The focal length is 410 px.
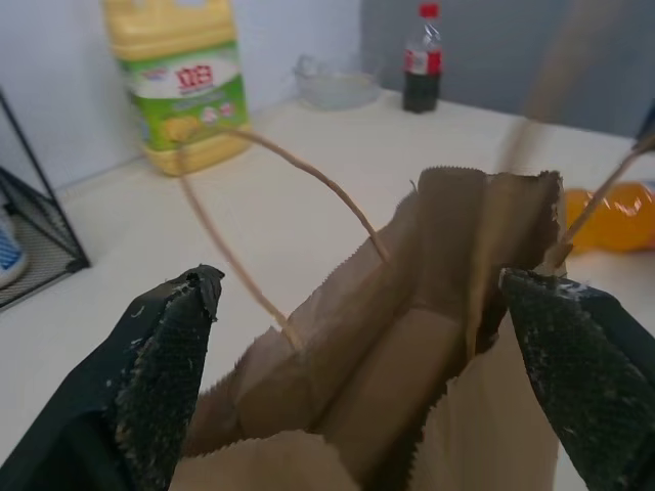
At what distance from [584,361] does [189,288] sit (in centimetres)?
7.7

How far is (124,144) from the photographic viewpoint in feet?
1.821

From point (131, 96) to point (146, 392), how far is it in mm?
482

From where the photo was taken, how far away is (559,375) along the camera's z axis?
0.078m

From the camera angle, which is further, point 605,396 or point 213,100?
point 213,100

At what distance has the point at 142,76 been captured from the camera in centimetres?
43.8

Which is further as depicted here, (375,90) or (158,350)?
(375,90)

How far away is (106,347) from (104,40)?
0.554m

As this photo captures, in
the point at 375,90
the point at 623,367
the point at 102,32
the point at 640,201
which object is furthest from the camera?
the point at 375,90

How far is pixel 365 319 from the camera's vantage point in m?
0.161

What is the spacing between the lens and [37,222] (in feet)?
1.446

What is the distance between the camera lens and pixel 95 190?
0.509 metres

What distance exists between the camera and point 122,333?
69 mm

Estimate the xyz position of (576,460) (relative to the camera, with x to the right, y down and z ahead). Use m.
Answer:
(0.045, 0.039, 0.073)

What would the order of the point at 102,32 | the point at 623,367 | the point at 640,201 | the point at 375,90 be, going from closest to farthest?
1. the point at 623,367
2. the point at 640,201
3. the point at 102,32
4. the point at 375,90

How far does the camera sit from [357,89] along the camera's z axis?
2.198 ft

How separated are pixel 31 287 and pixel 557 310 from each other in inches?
16.58

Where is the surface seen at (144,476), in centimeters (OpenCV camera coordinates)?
(-2.9, 3.6, 6.3)

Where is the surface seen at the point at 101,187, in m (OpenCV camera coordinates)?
(-0.289, -0.077, 0.516)

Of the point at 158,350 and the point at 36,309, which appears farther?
the point at 36,309

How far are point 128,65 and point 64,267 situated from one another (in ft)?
0.735

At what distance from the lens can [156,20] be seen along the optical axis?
1.401 feet
